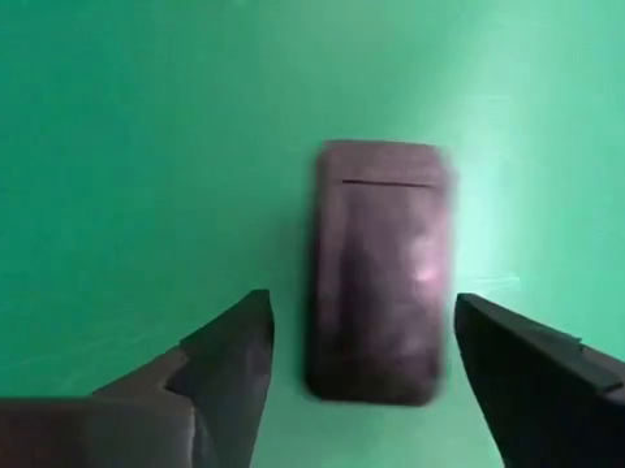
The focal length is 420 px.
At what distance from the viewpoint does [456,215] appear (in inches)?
6.92

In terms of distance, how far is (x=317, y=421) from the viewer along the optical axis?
169 mm

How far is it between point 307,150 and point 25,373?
0.15 metres

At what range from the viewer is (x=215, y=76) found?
18.7 centimetres

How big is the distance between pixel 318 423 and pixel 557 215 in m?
0.13

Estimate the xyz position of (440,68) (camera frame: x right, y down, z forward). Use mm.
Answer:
(56, -73, 184)

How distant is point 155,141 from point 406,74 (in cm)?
11.3

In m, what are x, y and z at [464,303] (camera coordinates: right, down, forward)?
(0.036, 0.017, 0.099)

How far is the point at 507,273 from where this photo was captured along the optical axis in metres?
0.17

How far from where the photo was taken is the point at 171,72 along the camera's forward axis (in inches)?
7.41

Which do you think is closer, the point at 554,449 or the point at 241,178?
the point at 554,449

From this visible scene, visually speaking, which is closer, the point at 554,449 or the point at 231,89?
the point at 554,449

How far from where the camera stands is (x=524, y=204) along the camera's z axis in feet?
0.57

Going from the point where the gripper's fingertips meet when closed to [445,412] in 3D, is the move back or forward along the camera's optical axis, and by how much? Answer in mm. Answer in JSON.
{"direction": "forward", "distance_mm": 59}

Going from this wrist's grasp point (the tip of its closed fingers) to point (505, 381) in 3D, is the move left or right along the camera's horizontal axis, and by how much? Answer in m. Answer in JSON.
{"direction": "right", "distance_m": 0.023}

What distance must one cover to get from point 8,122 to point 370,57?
0.16 meters

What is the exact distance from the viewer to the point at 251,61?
0.615 ft

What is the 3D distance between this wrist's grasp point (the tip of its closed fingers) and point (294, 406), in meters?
0.08

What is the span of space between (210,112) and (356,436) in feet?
0.49

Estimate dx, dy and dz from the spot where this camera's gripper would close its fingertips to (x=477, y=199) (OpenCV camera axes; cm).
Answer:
(5.5, -3.4, 6.8)

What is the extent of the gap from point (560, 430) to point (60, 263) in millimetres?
187

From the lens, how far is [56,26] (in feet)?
0.63

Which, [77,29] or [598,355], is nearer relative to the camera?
[598,355]

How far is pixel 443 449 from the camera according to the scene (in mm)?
166

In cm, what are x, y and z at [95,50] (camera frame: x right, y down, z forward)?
(-9.7, -8.2, 19.1)
